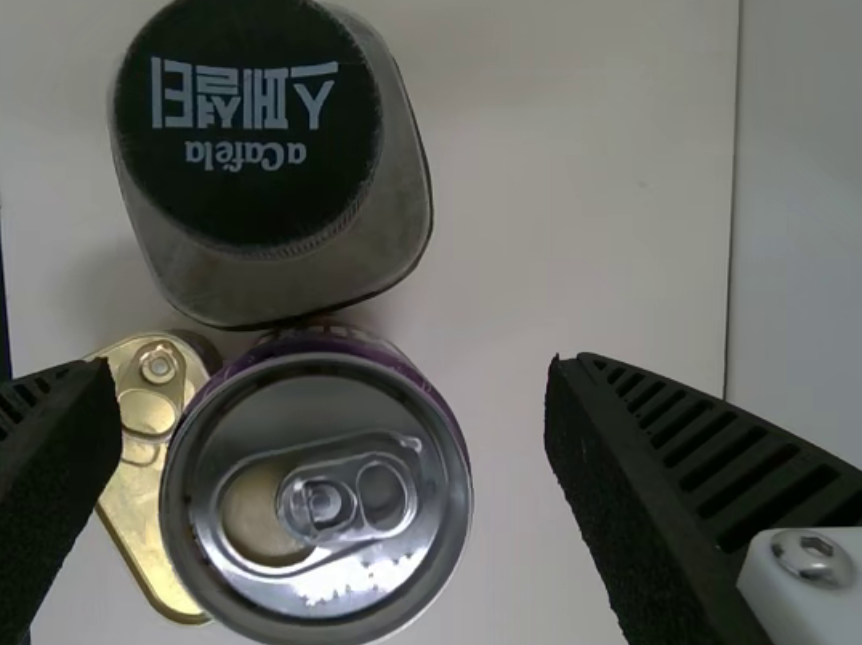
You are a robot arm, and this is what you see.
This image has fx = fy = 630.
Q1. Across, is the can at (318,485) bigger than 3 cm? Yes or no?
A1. Yes

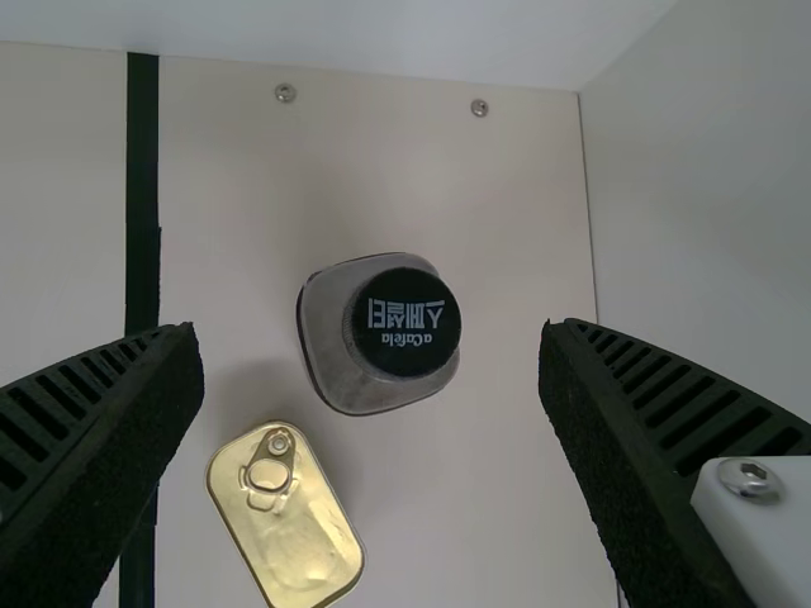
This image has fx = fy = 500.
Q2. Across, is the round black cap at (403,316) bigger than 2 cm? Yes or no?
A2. Yes

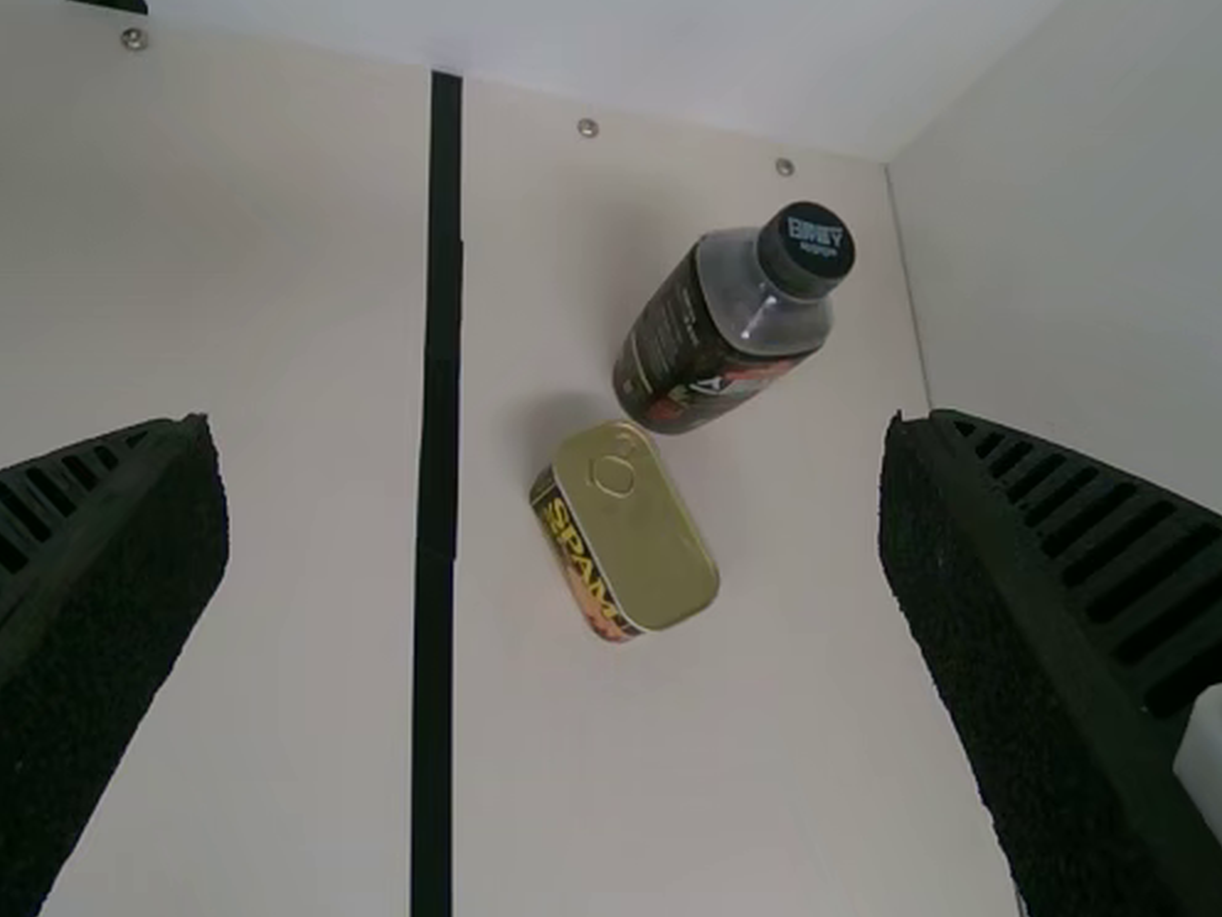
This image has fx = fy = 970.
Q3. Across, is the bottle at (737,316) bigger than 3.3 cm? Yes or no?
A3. Yes

